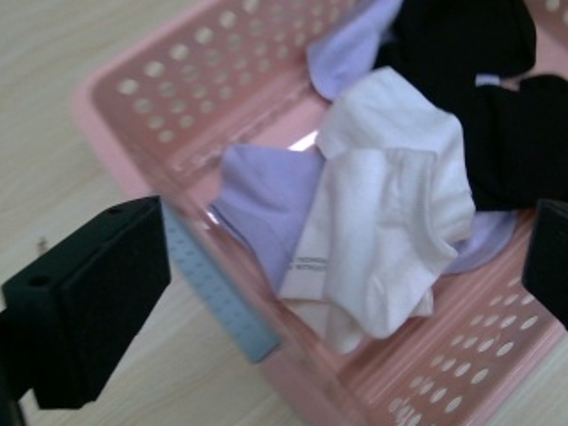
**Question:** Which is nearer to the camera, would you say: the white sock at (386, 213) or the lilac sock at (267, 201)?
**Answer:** The white sock

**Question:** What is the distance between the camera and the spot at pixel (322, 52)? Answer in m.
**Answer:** 0.25 metres

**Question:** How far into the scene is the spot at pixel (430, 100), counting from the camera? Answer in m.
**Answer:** 0.23 metres

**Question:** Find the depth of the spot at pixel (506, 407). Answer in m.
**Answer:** 0.20 metres

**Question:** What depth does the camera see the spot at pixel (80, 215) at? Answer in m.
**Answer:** 0.25 metres

